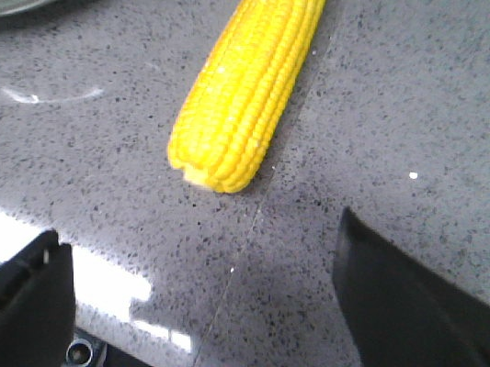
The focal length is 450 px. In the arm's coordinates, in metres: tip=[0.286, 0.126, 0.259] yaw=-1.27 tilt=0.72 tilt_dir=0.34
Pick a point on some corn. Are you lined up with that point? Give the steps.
Corn: pixel (235, 103)
Spot straight below the gripper: (214, 285)
Error right in the image ≈ 0.015 m
Error up in the image ≈ 0.084 m
Image right, in the arm's axes = (cos(yaw), sin(yaw)) = (cos(-1.27), sin(-1.27)) = (0.296, -0.955)
Image up, in the arm's axes = (-sin(yaw), cos(yaw)) = (0.955, 0.296)
Move = error right × image right + error up × image up = 0.015 × (0.296, -0.955) + 0.084 × (0.955, 0.296) = (0.085, 0.011) m
New position = tip + move = (0.286, 0.126) + (0.085, 0.011) = (0.371, 0.137) m
Length of the move = √(0.085² + 0.011²) = 0.086 m
Lined up (within 0.02 m)? 0.086 ≥ 0.02, so no
